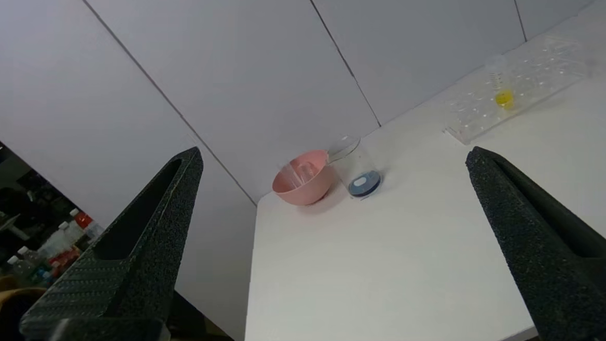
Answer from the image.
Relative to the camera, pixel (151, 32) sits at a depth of 71.4cm.
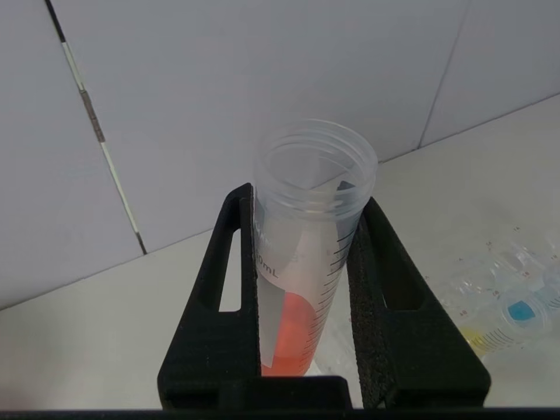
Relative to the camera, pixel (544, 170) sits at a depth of 52.1cm.
